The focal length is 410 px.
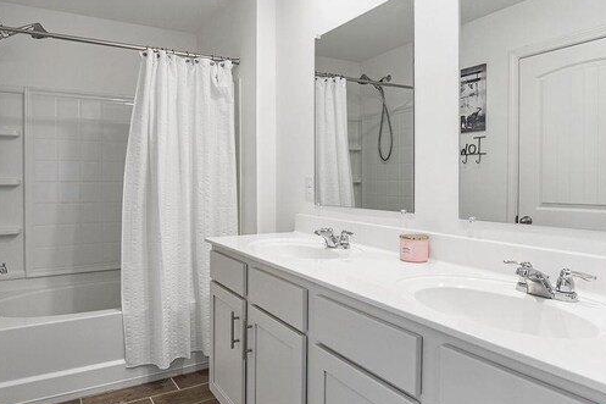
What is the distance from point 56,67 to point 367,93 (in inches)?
97.7

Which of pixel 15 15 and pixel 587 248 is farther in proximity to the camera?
pixel 15 15

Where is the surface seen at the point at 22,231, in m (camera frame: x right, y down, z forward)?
(-2.07, 0.21, 2.92)

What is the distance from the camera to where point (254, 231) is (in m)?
2.66

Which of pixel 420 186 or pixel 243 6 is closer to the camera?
pixel 420 186

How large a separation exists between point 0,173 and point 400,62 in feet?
9.28

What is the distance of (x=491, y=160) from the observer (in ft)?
4.72

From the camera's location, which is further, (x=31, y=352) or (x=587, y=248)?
(x=31, y=352)

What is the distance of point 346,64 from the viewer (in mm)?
2062

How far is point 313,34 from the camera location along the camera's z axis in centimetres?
226

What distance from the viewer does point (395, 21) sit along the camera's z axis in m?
1.78

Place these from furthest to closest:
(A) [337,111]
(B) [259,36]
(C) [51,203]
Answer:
1. (C) [51,203]
2. (B) [259,36]
3. (A) [337,111]

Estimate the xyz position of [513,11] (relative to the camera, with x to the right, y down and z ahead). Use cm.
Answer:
(69, -62, 137)

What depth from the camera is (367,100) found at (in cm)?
197

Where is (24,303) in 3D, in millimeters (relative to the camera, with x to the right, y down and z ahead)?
(-1969, 715, 2827)

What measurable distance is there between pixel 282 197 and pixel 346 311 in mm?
1486

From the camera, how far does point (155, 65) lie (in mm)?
2479

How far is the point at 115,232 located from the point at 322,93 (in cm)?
216

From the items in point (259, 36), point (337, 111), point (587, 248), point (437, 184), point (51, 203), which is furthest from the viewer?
point (51, 203)

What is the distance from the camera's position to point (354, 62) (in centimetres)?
202

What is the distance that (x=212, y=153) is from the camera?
8.61ft

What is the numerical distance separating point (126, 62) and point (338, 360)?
10.0 ft

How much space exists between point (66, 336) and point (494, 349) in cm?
229
